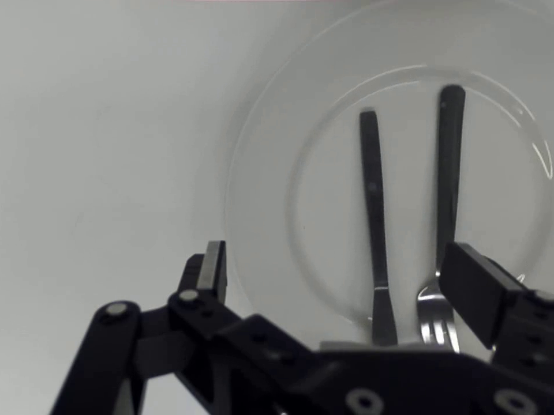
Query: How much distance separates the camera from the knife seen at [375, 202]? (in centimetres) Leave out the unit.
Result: 26.4
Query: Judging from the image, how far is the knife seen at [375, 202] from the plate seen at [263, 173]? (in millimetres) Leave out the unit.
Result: 76
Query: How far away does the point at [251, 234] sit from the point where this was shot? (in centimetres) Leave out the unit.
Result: 26.7
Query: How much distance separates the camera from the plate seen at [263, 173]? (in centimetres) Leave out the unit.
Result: 25.9
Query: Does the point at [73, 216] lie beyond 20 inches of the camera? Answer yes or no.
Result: No
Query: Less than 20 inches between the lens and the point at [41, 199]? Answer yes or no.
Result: Yes
